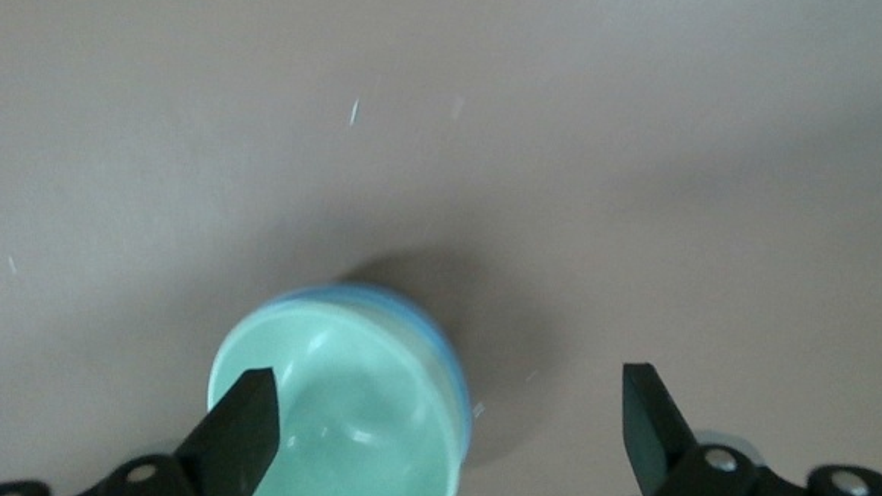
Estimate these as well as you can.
**Is the green bowl at [342, 410] on the left or right of the gripper as seen in the photo?
[a] right [b] left**
b

**Give the up/down error between the gripper's forward axis and the green bowl at [342, 410], measured in the wrist camera view.
[a] down by 0.070 m [b] up by 0.070 m**
a

**For this image, determine the depth of the green bowl at [342, 410].
[a] 0.476 m [b] 0.277 m [c] 0.161 m**
b

